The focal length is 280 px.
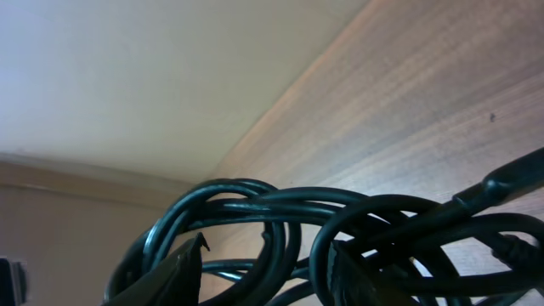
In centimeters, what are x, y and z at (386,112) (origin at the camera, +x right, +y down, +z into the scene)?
(14.1, -4.8, 33.2)

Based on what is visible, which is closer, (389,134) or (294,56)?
(389,134)

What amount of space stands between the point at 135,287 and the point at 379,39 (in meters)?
0.401

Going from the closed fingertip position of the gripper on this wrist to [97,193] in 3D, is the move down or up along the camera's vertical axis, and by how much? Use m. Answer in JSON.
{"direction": "down", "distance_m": 0.098}

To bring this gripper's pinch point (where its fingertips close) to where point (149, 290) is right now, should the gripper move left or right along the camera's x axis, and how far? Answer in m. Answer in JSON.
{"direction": "left", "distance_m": 0.026}

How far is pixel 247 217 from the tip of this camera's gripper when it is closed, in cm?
3.0

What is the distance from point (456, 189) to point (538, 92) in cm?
9.3

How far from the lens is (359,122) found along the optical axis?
36.9 cm

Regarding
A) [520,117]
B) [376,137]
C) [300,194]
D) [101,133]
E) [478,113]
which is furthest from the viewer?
[101,133]

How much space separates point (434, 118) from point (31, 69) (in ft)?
2.241

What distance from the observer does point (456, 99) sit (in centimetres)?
25.9

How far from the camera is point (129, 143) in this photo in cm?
77.8

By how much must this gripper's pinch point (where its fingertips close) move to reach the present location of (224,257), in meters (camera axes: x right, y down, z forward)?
(-0.110, 0.225, 0.589)

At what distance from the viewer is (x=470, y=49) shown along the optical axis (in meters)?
0.258

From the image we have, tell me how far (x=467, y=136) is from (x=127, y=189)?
3.164ft

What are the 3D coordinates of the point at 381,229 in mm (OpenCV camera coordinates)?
(43, 29, 106)

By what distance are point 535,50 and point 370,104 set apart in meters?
0.165

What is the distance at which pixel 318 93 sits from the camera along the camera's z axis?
1.553 feet

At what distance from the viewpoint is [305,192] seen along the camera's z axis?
11.8 centimetres

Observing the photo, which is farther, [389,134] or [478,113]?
[389,134]

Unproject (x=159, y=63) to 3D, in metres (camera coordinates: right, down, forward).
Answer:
(-0.207, -0.168, 0.516)

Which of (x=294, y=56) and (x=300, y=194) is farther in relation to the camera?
(x=294, y=56)

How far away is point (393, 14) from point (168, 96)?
45.8 cm

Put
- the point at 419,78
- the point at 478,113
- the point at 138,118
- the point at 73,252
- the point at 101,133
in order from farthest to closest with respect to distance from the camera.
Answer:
the point at 73,252
the point at 101,133
the point at 138,118
the point at 419,78
the point at 478,113

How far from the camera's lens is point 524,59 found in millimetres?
219

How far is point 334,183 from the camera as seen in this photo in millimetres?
386

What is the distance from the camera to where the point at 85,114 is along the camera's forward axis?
65.3 cm
